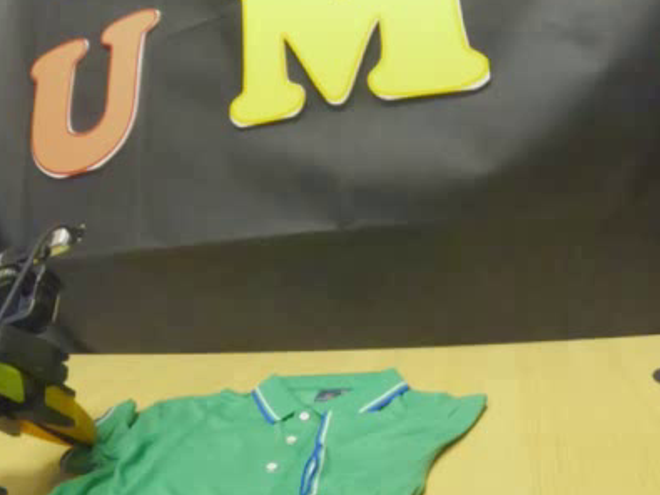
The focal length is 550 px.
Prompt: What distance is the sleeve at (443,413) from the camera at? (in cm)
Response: Roughly 45.3cm.

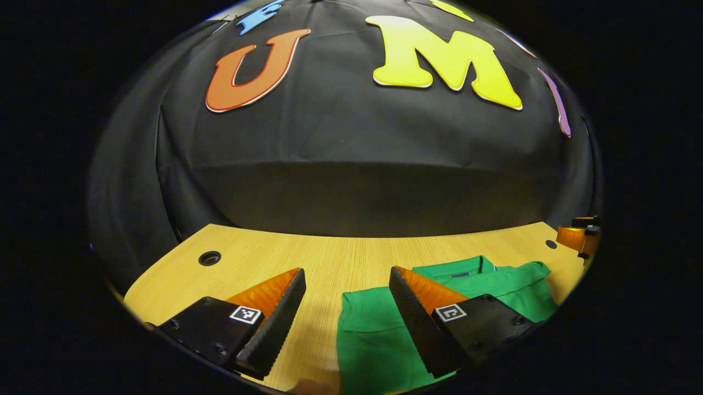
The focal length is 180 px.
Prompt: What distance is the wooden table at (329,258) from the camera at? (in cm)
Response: Roughly 28.1cm.

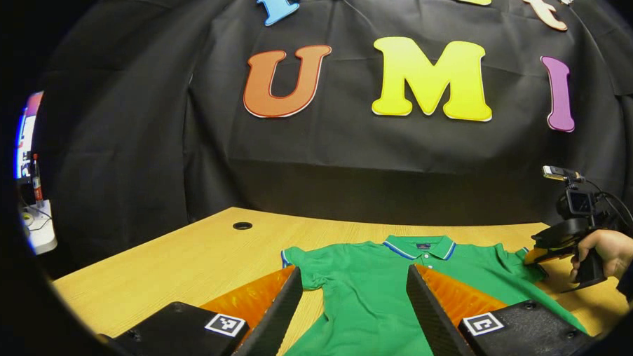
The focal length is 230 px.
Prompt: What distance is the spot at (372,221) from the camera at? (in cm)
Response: Roughly 59.6cm.

